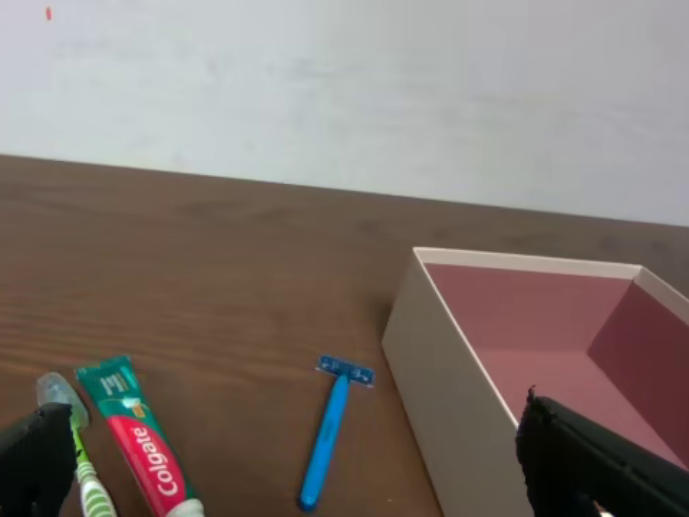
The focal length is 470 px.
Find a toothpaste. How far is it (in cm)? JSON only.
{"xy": [106, 379], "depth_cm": 28.7}
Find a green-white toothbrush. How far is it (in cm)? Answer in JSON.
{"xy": [52, 387], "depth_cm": 26.2}
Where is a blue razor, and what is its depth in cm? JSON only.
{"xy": [349, 372], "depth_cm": 33.4}
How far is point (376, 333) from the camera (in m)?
0.382
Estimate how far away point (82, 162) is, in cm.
57.8
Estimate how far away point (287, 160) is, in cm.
59.9
